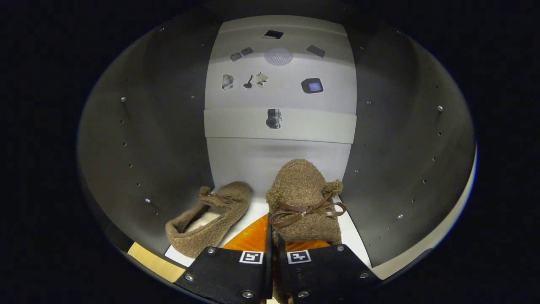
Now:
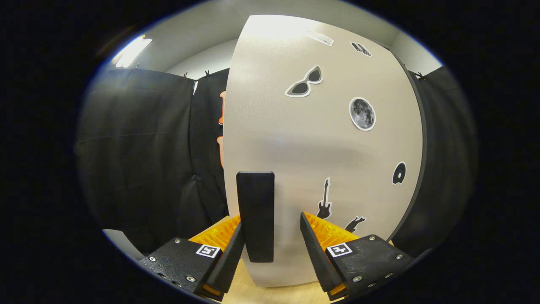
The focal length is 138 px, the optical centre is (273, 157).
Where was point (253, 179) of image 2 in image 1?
moved
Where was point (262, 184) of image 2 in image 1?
moved
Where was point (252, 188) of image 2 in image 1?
moved
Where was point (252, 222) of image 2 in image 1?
moved
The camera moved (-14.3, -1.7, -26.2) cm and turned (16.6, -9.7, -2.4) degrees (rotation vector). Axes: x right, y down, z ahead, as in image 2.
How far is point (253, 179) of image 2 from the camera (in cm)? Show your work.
Match in image 1: it moved, so can't triangulate
Depth by eye: about 11.2 cm
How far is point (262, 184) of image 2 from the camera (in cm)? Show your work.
Match in image 1: it moved, so can't triangulate
Depth by eye: about 11.2 cm
